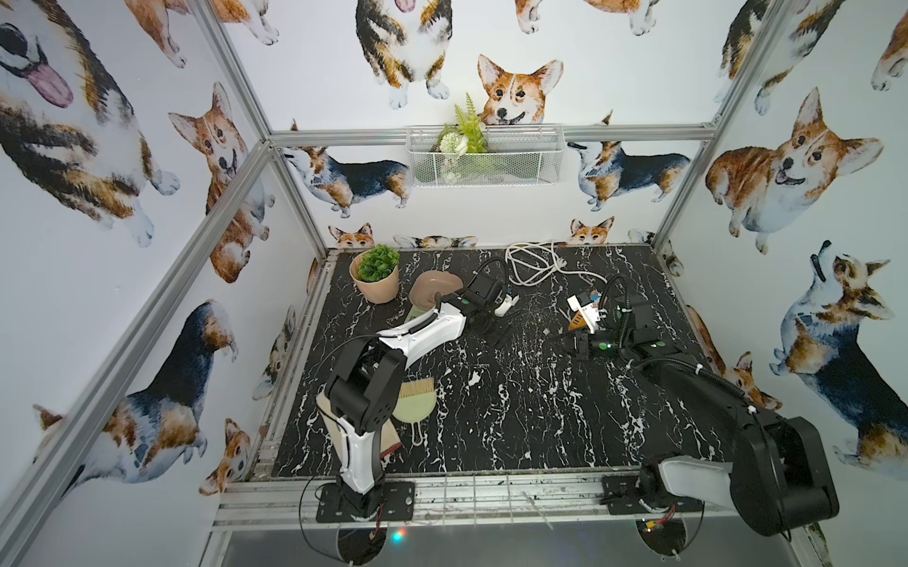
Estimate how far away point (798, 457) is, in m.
0.455
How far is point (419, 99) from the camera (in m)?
0.888
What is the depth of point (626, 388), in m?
0.917
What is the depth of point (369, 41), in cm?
79.6
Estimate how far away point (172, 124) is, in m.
0.653
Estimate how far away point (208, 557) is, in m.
0.698
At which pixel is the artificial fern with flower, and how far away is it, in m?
(463, 140), 0.829 m
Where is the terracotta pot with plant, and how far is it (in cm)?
(375, 271), 102.1 cm
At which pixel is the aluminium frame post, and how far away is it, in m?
(769, 12), 0.760 m
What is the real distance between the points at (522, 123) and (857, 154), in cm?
67.1
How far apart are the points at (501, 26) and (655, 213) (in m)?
0.754
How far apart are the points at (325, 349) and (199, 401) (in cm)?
32.4
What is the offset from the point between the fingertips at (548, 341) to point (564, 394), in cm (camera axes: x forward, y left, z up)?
8.7, -5.9, -15.1
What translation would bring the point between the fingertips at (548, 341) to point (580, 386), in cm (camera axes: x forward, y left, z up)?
10.4, -10.4, -13.7
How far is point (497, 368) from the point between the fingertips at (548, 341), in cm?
20.2
